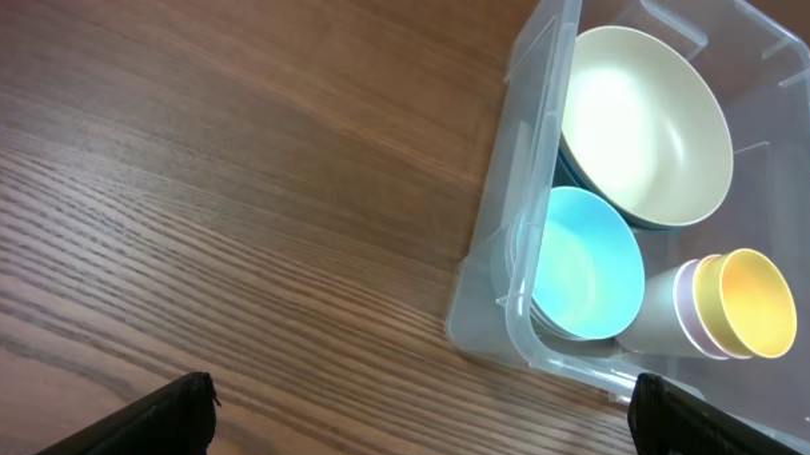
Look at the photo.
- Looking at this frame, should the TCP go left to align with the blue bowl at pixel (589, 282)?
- No
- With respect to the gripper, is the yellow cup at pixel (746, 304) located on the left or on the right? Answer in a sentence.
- In the photo, the yellow cup at pixel (746, 304) is found to the right of the gripper.
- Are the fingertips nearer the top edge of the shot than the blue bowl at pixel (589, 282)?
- No.
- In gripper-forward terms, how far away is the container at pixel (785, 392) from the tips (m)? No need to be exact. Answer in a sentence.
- Projected onto the approach axis, the distance from the fingertips to the container at pixel (785, 392) comes to 0.17 meters.
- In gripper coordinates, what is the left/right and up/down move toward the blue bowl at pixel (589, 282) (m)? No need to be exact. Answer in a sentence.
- To line the gripper up with the blue bowl at pixel (589, 282) in its own frame, it should move 0.14 meters to the right and 0.12 meters down.
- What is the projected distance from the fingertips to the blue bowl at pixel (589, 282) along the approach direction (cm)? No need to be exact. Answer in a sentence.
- Depth-wise, along the approach, the blue bowl at pixel (589, 282) lies in front of the fingers by 25 centimeters.
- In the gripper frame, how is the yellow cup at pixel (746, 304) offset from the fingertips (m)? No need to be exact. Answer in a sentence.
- In the end effector's own frame, reaching the yellow cup at pixel (746, 304) takes a move of 0.23 meters to the right, 0.11 meters down and 0.19 meters forward.
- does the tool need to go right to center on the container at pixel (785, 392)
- Yes
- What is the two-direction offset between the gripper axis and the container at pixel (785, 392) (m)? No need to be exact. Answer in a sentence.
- To line the gripper up with the container at pixel (785, 392) in its own frame, it should move 0.27 meters to the right and 0.17 meters down.
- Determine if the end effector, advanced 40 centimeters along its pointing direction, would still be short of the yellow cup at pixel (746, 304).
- No
